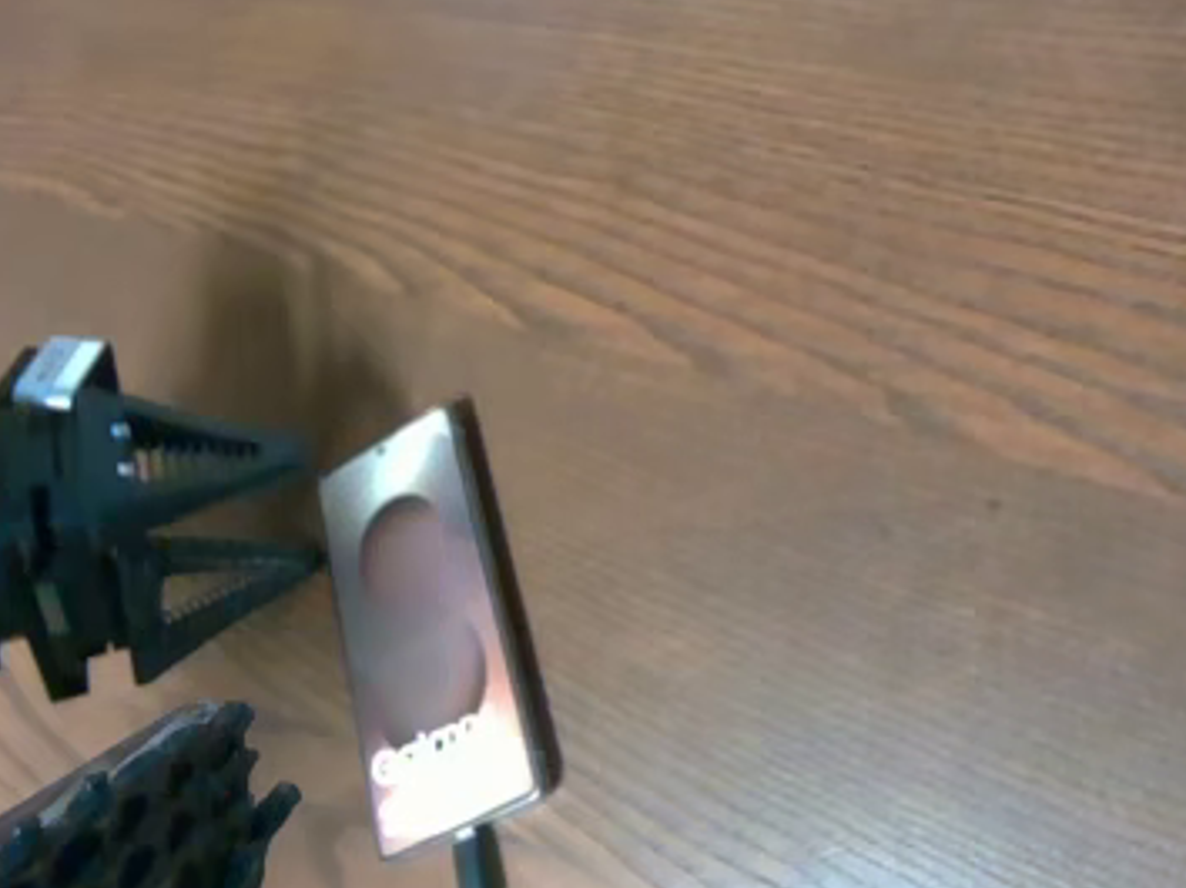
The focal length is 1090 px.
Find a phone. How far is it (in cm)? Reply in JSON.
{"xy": [460, 755], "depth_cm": 39.8}
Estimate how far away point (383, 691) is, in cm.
42.4
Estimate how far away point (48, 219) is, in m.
0.628
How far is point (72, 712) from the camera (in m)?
0.500
